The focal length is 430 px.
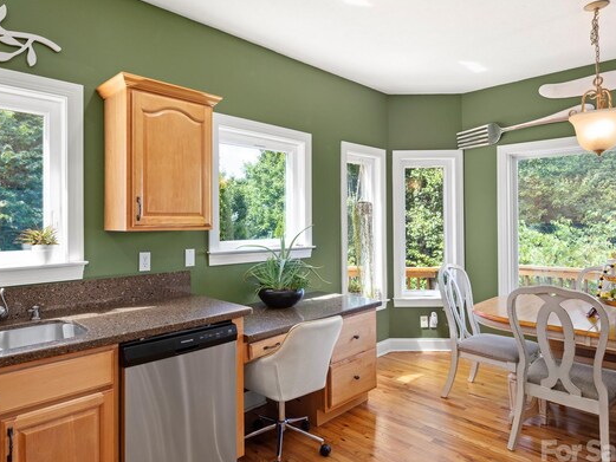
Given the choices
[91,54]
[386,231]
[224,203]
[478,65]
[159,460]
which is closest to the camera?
[159,460]

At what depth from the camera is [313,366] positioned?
243cm

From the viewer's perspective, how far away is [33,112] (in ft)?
7.27

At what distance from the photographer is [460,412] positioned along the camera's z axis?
123 inches

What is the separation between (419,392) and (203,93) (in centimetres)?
274

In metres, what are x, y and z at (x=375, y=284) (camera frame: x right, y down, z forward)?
(0.68, 0.54, 4.43)

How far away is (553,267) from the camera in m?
4.19

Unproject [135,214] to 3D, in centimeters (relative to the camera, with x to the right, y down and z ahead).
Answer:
(-92, -9, 225)

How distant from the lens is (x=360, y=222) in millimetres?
4263

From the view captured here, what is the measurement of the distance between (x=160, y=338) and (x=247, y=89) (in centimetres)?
199

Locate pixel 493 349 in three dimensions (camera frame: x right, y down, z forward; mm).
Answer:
(1299, 829, 3123)

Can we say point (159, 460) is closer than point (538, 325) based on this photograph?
Yes

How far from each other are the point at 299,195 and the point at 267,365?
1.67 metres

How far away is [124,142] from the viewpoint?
7.29ft

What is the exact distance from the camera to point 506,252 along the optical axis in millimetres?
4317

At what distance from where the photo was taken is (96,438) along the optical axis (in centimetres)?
176

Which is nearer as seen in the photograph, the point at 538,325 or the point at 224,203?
the point at 538,325

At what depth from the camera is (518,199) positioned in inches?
172

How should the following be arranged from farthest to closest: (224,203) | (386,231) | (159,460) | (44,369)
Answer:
(386,231) → (224,203) → (159,460) → (44,369)

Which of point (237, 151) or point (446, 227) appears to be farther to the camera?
point (446, 227)

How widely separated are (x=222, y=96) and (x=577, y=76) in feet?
10.2

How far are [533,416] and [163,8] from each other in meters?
3.66

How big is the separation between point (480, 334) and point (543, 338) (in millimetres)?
961
